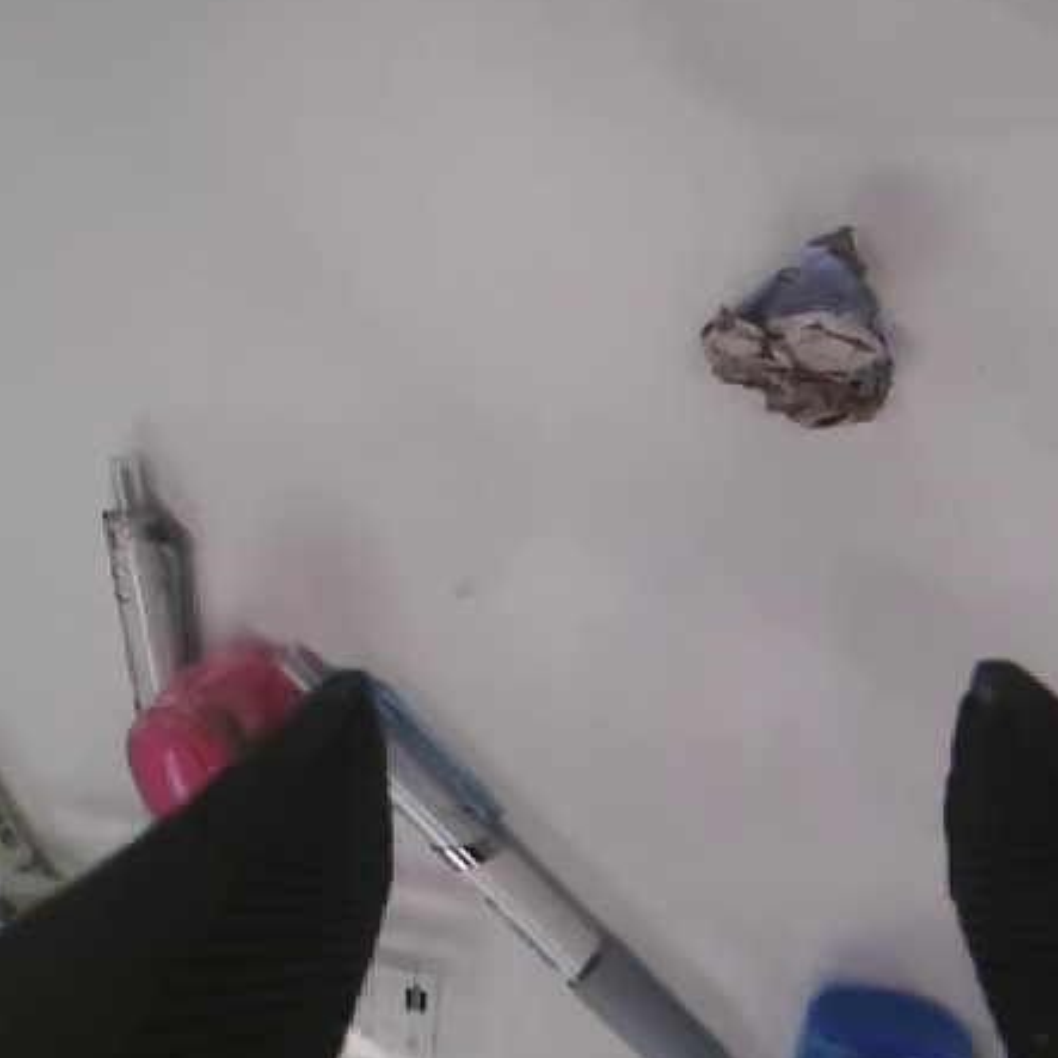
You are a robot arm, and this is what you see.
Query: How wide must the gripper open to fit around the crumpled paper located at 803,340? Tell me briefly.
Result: 3.4cm wide.
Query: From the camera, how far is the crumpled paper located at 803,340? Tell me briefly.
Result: 21.6cm, roughly.
